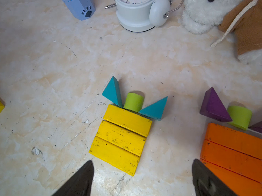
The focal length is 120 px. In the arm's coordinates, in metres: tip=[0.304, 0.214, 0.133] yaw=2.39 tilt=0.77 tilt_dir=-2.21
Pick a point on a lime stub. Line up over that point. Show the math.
Lime stub: pixel (133, 102)
Going straight down, the gripper lands at: (148, 153)
Gap right in the image ≈ -0.025 m
Gap up in the image ≈ 0.086 m
Image right, in the arm's axes = (cos(yaw), sin(yaw)) = (cos(2.39), sin(2.39)) = (-0.731, 0.683)
Image up, in the arm's axes = (-sin(yaw), cos(yaw)) = (-0.683, -0.731)
Move = gap right × image right + gap up × image up = -0.025 × (-0.731, 0.683) + 0.086 × (-0.683, -0.731) = (-0.040, -0.080) m
Target = tip + move = (0.304, 0.214) + (-0.040, -0.080) = (0.264, 0.134) m
Distance to move = √((-0.040)² + (-0.080)²) = 0.089 m
Lined up before the move (within 0.02 m)? 0.089 ≥ 0.02, so no
